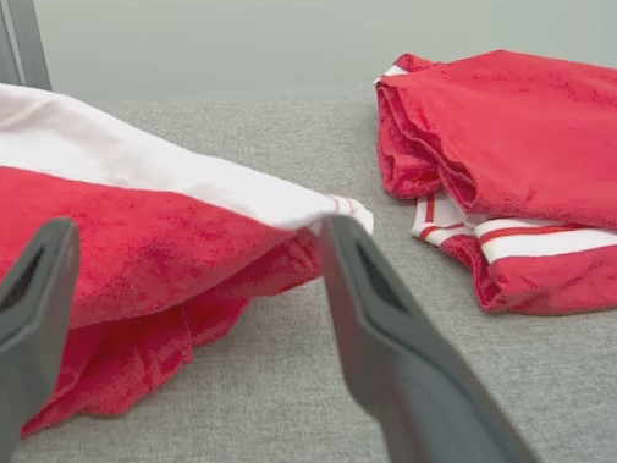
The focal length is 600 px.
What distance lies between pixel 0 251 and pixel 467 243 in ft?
0.62

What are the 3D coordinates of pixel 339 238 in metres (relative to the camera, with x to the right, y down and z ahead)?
(0.005, 0.001, 0.104)

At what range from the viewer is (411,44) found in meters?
0.76

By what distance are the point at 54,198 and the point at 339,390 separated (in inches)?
4.68

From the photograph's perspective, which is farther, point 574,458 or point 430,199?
point 430,199

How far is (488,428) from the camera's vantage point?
0.243ft

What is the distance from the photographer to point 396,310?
9.3 centimetres

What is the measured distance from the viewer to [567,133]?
0.32 meters

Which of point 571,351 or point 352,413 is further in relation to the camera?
point 571,351

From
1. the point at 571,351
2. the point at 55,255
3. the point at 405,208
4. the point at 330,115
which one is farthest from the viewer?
the point at 330,115

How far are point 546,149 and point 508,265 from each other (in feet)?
0.26

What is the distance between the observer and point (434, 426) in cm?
7.5

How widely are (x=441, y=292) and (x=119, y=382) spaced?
0.447 ft

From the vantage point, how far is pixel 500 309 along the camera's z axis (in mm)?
254

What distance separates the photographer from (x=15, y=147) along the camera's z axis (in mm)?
182

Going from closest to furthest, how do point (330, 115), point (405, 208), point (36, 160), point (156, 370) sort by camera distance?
1. point (36, 160)
2. point (156, 370)
3. point (405, 208)
4. point (330, 115)

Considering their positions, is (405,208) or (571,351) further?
(405,208)

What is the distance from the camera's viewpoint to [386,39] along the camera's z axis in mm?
757

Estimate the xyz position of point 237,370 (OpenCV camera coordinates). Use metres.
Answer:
(-0.026, 0.051, 0.224)

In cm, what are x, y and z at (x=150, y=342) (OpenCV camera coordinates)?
(-5.5, 3.9, 20.9)

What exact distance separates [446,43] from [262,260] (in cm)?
64.6

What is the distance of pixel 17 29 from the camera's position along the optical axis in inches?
25.93

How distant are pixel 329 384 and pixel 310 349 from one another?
0.02 m
